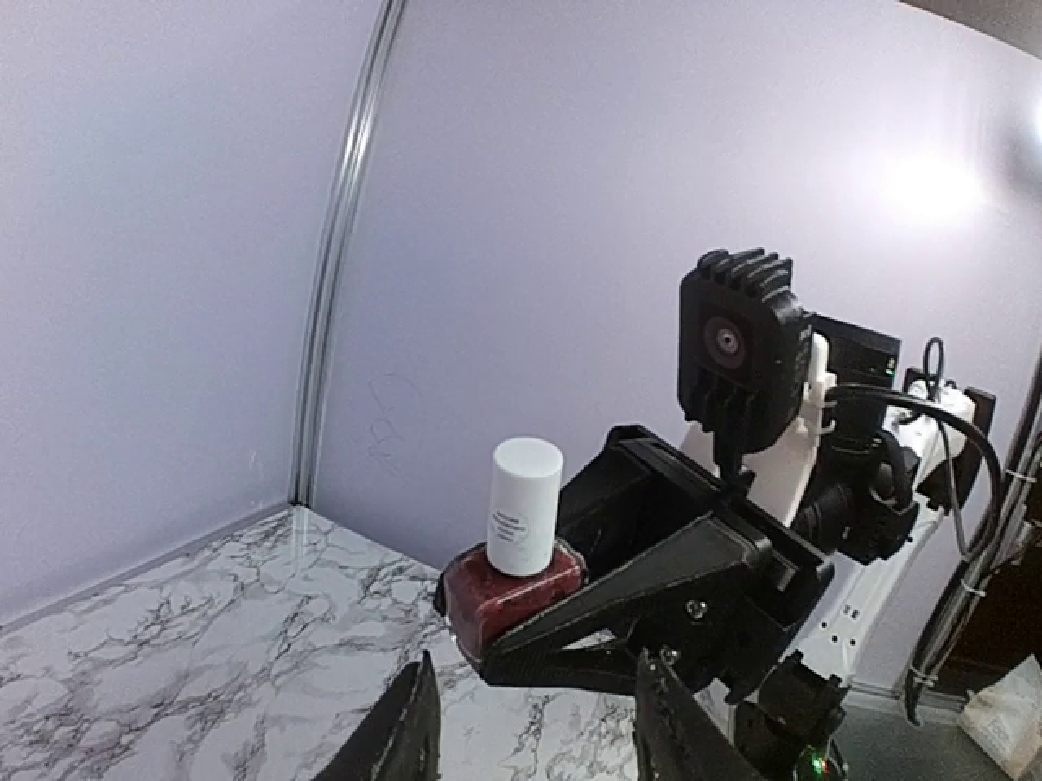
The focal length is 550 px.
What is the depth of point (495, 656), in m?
0.131
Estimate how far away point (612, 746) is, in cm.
48.7
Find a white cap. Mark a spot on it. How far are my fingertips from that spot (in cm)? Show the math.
Where the fingertips would meet: at (536, 687), depth ≈ 9.3 cm
White cap: at (526, 462), depth ≈ 11.9 cm
Ahead = object depth − fingertip depth = 11.9 − 9.3 = 2.6 cm
Right of the fingertips ≈ -0.2 cm
Down from the fingertips ≈ -4.0 cm
Distance = √(ahead² + right² + down²) = √(2.6² + (-0.2)² + (-4.0)²) = 4.8 cm
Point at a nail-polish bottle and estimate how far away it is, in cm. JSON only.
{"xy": [508, 578], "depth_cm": 13.3}
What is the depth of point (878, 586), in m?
0.417
